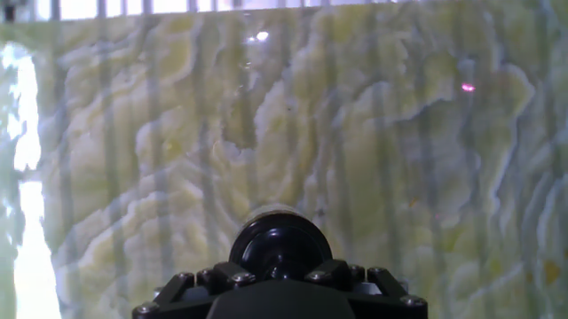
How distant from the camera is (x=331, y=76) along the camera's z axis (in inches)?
14.33

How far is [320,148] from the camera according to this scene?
361 millimetres

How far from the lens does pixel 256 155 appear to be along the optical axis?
35.9 centimetres

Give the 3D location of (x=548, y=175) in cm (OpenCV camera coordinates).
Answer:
(23.8, 1.8, 36.7)

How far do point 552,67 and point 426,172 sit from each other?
0.502 feet

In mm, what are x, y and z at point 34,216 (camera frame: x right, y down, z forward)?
(-220, 53, 351)

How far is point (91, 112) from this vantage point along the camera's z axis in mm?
356

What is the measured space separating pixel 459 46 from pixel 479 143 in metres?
0.09

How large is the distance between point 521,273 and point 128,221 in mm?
354

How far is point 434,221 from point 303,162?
0.13 metres

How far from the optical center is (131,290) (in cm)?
35.1

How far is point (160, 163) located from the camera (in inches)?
14.02

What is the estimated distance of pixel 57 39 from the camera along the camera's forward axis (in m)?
0.36

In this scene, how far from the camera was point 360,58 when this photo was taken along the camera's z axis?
1.199ft
